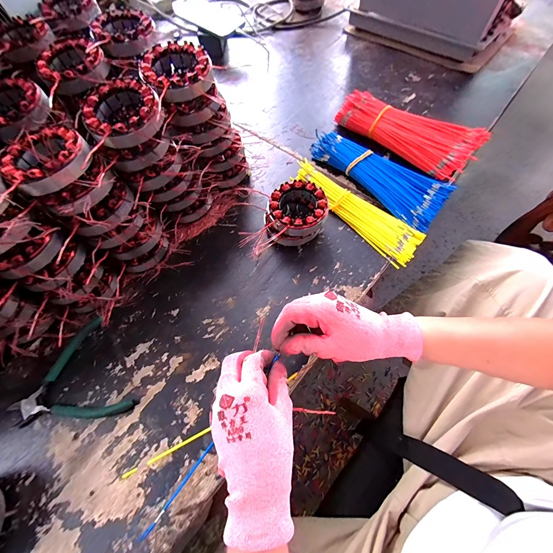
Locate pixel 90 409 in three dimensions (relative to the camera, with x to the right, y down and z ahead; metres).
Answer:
(-0.233, 0.167, 0.344)

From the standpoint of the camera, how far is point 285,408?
0.857 ft

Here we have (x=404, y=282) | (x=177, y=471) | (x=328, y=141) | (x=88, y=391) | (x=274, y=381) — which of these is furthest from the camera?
(x=404, y=282)

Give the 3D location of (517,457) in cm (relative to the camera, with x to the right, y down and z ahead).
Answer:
(30.2, 22.8, 34.4)

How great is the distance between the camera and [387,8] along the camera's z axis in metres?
0.630

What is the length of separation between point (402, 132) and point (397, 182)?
0.337ft

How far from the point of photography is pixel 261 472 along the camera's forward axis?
21.8 cm

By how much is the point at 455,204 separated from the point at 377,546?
1182 mm

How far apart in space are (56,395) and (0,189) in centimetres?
25.4

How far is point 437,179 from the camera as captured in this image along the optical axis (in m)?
0.462

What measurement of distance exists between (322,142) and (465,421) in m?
0.486

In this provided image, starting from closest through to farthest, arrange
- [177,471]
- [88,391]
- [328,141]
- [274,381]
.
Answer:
[274,381] → [177,471] → [88,391] → [328,141]

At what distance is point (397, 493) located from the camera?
36.1 centimetres

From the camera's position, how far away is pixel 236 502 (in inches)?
8.58

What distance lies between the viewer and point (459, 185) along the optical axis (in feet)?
3.851

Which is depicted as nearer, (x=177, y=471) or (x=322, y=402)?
(x=177, y=471)

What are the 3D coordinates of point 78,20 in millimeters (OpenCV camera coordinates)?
(-320, -413, 443)

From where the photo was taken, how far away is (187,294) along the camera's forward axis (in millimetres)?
414

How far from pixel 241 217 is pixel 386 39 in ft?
2.028

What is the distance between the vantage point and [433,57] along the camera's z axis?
24.94 inches

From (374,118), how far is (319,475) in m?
0.880

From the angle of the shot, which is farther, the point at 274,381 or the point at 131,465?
the point at 131,465

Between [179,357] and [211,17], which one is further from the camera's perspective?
[211,17]
